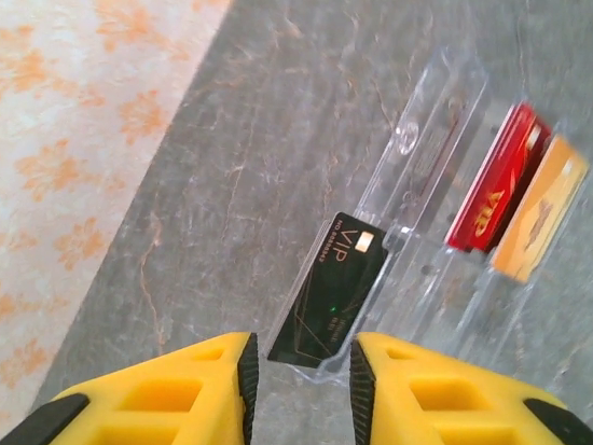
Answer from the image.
Suppose a bug flipped the camera feed horizontally. Would the black VIP card seen at (349, 258) then show up to the left or right of the orange card seen at (563, 169)?

Right.

Which would survive longer if the image were gradually cropped from the right: the orange card seen at (563, 169) or the black VIP card seen at (349, 258)?

The black VIP card.

Using the usual image convention with the origin at the top-left corner, which has a greater row index: the orange card seen at (563, 169) or the black VIP card seen at (349, 258)?

The black VIP card.

